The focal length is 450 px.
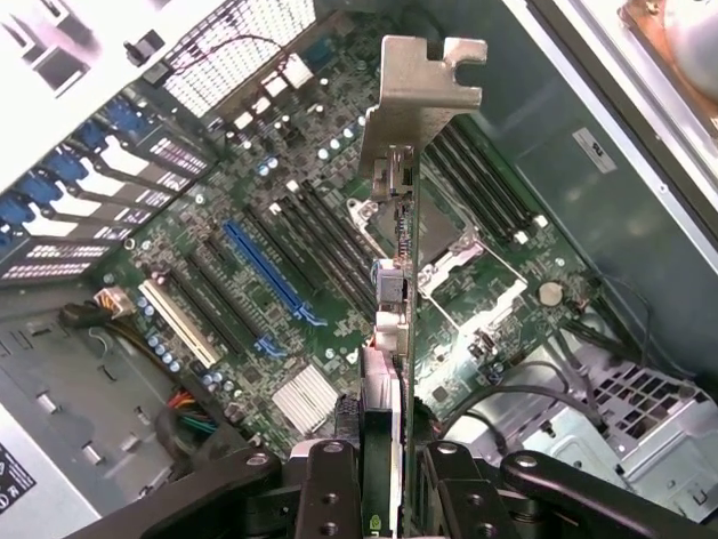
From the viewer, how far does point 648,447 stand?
0.971 ft

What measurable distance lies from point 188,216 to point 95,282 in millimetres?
97

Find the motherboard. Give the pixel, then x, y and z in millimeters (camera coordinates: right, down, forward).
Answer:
[339,241], at (-16, -23, 369)

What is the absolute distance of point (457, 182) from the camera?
365mm

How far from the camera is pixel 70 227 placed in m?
0.288

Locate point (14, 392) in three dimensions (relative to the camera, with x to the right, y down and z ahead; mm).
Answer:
(-186, 66, 239)

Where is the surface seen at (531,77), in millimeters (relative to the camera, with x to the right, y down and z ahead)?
(96, -108, 251)

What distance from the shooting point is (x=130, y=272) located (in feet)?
1.221

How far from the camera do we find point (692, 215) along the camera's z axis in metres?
0.222

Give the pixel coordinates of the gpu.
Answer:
[389,339]

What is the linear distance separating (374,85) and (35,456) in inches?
13.22

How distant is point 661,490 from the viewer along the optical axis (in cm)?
29.6

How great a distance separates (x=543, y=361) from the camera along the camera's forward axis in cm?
37.8

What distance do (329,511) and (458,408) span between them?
0.320 metres

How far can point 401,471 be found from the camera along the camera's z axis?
123 mm

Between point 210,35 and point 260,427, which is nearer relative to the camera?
point 210,35

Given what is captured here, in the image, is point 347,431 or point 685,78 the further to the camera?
point 685,78

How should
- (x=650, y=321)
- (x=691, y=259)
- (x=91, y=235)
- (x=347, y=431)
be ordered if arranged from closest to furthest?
1. (x=347, y=431)
2. (x=691, y=259)
3. (x=91, y=235)
4. (x=650, y=321)

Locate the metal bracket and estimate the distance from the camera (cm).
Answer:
(416, 83), 10.7 cm

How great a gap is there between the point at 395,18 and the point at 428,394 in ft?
1.000
